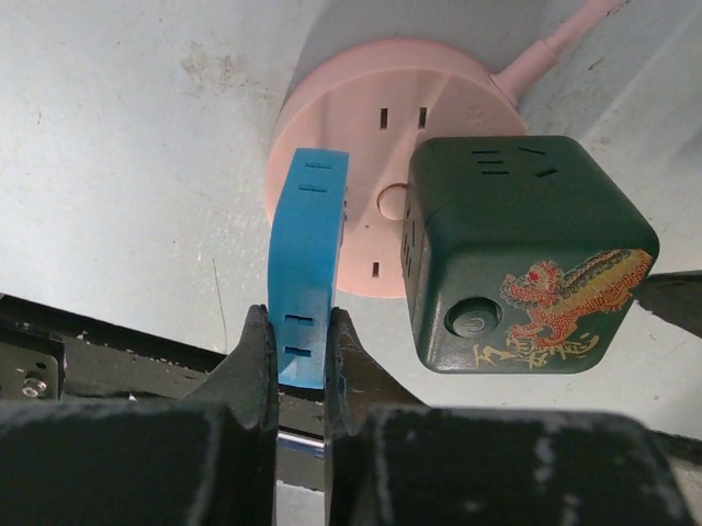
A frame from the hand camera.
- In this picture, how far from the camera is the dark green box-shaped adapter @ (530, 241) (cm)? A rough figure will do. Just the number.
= 12
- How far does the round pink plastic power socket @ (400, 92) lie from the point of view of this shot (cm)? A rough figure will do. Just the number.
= 15
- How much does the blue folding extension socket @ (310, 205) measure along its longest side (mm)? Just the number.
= 68
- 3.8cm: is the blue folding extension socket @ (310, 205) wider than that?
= no
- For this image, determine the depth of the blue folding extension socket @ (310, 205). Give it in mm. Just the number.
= 118
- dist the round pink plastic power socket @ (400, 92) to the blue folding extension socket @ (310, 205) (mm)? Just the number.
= 60
